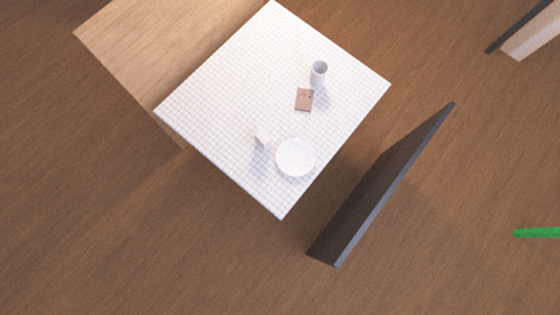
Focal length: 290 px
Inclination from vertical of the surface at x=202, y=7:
0°
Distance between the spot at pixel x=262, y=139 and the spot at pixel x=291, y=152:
15.3 centimeters
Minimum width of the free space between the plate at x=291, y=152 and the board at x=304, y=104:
13.7 centimeters
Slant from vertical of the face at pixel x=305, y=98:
87°
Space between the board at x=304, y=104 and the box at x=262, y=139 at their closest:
18.8 centimeters
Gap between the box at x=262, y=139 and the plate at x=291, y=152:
3.1 centimeters
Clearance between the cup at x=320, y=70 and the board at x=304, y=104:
2.2 centimeters
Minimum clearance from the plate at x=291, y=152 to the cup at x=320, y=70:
26.6 centimeters
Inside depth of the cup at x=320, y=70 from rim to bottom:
10.7 centimeters
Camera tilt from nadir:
16°
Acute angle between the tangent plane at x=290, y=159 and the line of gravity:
90°
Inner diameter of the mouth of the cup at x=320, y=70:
6.9 centimeters
